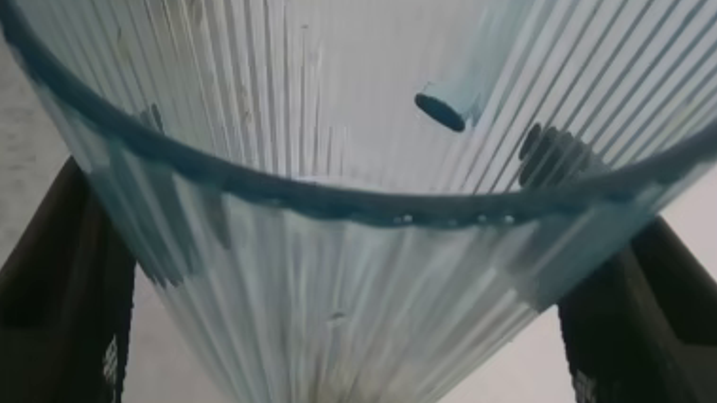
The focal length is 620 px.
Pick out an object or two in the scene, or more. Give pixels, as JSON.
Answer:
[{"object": "cup", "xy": [396, 108]}]

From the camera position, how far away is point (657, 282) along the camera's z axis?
0.303 feet

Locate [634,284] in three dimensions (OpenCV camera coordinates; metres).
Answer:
(0.038, 0.011, 0.091)

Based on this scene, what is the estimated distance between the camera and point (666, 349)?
0.271 feet

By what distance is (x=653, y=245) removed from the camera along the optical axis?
0.096 m

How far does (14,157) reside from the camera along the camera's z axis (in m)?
0.261

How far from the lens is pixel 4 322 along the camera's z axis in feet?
0.244

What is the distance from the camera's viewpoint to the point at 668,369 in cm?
8.1

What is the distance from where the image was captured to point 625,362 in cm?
9.0

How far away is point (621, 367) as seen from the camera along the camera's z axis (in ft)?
0.299
